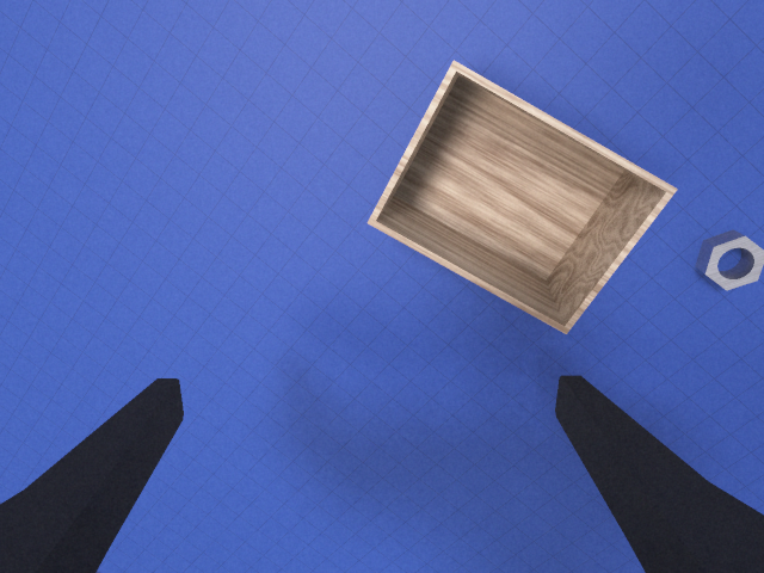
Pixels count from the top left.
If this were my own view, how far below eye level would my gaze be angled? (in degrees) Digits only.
68

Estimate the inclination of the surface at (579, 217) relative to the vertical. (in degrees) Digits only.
89

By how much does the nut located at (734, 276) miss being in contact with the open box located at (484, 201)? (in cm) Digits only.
3.4

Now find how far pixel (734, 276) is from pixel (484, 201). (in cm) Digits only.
8.5

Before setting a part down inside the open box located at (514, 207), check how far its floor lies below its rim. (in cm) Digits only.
3.9

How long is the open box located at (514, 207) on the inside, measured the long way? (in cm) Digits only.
6.1

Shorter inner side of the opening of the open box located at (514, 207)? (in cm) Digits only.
4.4

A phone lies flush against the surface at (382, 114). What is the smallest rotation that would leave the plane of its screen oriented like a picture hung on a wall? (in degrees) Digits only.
90

